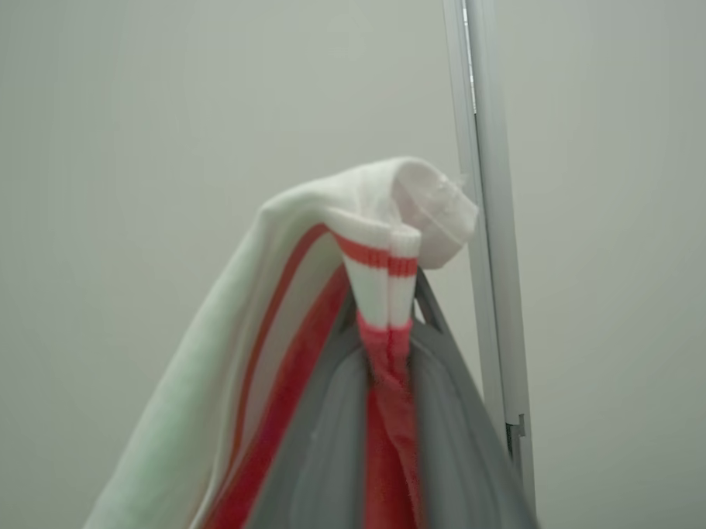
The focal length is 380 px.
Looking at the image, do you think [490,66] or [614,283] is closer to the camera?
[490,66]

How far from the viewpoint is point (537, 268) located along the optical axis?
0.504 metres

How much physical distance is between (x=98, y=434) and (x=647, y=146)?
2.600ft

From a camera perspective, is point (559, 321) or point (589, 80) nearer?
point (589, 80)

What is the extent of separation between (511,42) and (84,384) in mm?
674

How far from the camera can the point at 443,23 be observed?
470 millimetres

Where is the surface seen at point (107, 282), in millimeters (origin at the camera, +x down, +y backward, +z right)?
(21, -487, -294)

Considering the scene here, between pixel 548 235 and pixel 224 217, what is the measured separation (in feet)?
1.407

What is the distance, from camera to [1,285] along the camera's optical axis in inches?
18.93

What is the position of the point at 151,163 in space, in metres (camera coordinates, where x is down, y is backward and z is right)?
(-0.122, -0.478, -0.242)

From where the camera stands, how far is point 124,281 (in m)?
0.487

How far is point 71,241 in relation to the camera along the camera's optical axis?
48.1 centimetres

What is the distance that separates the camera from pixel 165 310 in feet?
1.613

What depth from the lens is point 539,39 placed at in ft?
1.417

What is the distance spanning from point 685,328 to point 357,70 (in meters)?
0.610

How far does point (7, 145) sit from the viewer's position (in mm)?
469

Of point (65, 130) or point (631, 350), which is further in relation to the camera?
point (631, 350)

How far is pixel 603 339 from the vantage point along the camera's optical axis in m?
0.515

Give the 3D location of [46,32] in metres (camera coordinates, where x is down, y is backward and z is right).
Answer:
(-0.275, -0.461, -0.363)

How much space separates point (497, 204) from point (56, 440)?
0.633 metres

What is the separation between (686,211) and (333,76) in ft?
1.721
